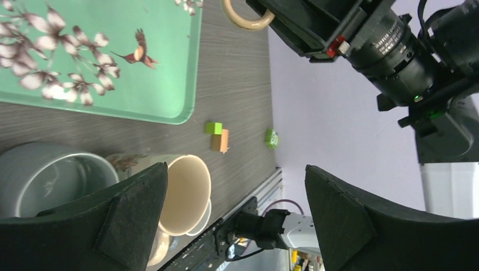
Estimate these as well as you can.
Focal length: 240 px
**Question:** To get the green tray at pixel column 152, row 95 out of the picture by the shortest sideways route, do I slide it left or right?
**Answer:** left

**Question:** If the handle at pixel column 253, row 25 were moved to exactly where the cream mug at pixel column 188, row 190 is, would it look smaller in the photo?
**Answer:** yes

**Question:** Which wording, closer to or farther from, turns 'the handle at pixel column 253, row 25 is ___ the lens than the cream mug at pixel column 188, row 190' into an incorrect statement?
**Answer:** farther from

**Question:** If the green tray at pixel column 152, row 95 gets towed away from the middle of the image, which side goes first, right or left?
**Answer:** left

